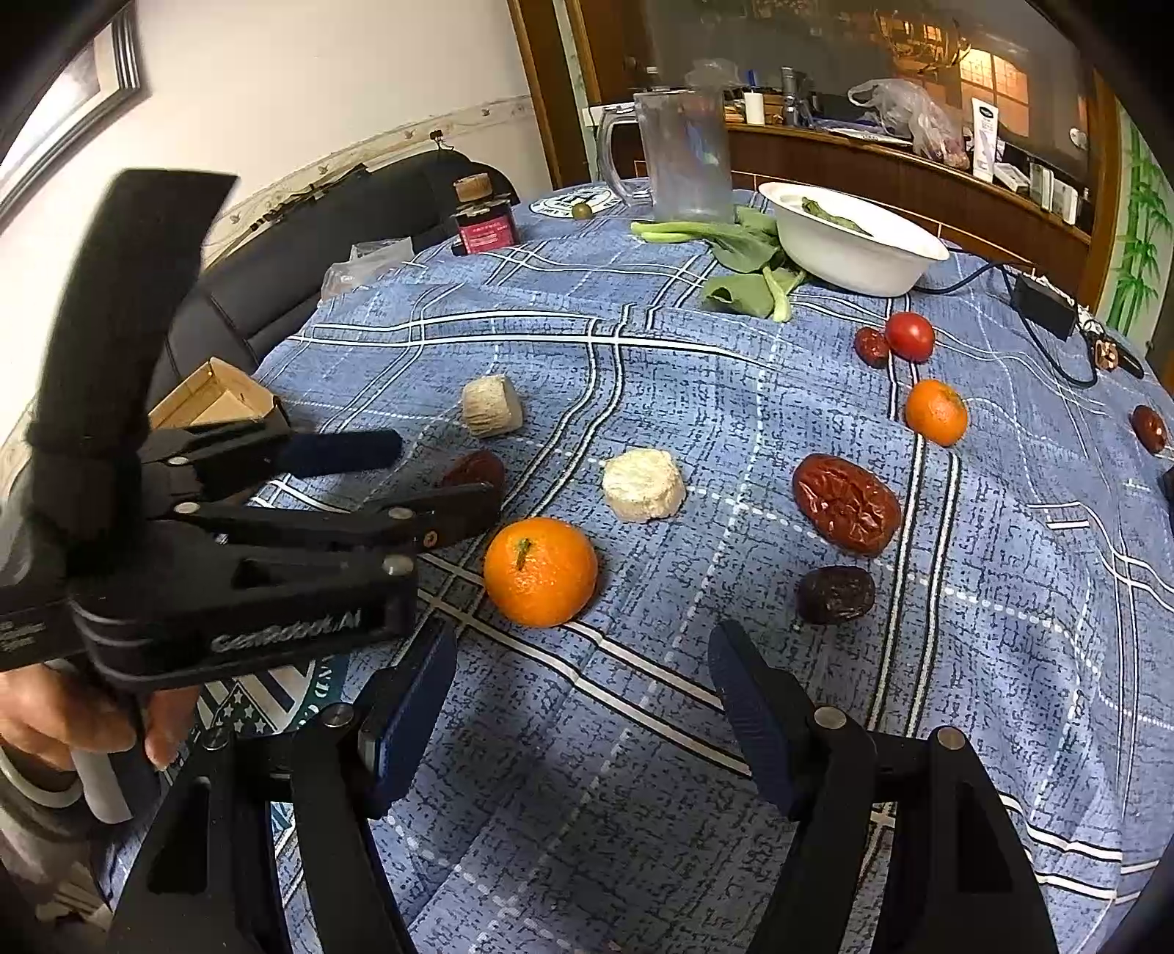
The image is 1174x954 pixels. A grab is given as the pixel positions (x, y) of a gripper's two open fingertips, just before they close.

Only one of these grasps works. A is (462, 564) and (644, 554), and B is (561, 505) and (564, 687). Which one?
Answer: B

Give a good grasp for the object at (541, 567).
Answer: [[502, 681], [586, 505]]

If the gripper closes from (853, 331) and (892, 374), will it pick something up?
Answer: Yes

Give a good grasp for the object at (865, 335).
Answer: [[849, 327], [894, 380]]

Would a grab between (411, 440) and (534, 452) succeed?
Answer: No

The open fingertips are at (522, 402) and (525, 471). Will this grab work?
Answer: No

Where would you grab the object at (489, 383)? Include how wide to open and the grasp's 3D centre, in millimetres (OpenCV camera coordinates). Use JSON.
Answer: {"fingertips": [[448, 440], [543, 401]], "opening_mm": 49, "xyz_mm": [-40, -40, 208]}

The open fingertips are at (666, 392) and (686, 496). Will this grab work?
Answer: No

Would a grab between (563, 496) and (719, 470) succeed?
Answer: Yes

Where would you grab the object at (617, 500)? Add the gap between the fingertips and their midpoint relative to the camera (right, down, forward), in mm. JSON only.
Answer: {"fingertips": [[578, 499], [712, 487]], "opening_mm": 51, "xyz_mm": [25, -5, 168]}

